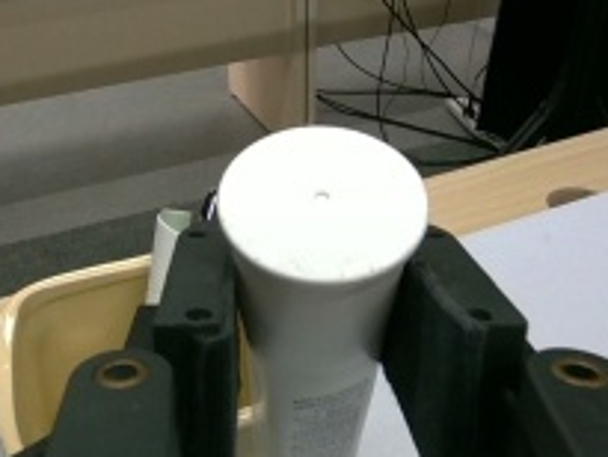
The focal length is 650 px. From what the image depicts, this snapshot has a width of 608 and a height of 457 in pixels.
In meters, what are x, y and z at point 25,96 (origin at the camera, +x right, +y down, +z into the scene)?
(-0.672, -0.318, 1.503)

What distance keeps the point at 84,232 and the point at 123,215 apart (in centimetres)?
11.8

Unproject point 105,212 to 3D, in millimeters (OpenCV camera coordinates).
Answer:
(-548, -45, 1738)

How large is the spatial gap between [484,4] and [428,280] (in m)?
1.901

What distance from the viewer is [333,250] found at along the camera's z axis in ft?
0.279

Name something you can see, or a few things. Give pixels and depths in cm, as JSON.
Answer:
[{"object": "tube", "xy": [318, 301], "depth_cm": 8.6}]

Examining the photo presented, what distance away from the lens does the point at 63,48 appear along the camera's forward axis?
1.477 metres

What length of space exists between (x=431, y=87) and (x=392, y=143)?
336 millimetres

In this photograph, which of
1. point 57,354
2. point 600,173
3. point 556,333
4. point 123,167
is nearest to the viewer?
point 57,354

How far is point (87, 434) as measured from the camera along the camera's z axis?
0.059 metres

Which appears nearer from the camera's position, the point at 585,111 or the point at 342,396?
the point at 342,396

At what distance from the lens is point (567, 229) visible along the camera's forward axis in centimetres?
43.2

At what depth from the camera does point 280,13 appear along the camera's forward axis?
5.361ft

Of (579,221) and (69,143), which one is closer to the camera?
(579,221)

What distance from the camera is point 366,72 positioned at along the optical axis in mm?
2207

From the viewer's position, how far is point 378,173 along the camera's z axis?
9.3 cm

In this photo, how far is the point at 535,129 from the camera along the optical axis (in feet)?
4.954

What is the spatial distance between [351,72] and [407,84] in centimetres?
21.3
